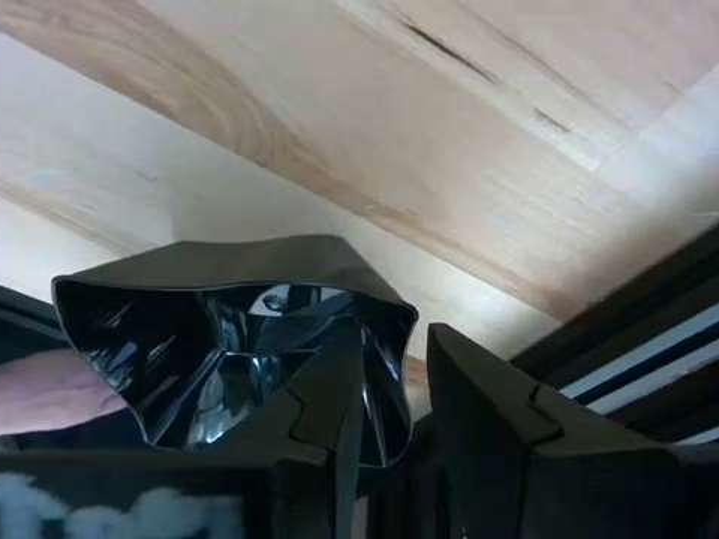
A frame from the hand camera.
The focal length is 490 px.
Of the surface at (692, 65) and the surface at (219, 315), the one nearer the lens is the surface at (692, 65).
The scene depth at the surface at (71, 268) is 151 mm.
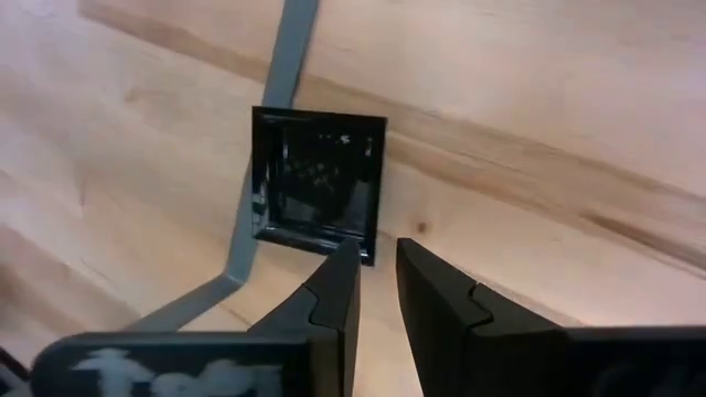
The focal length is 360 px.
Of the surface at (136, 52) and the surface at (457, 83), the one nearer the lens is the surface at (457, 83).
The scene depth at the surface at (435, 151) is 148 mm.
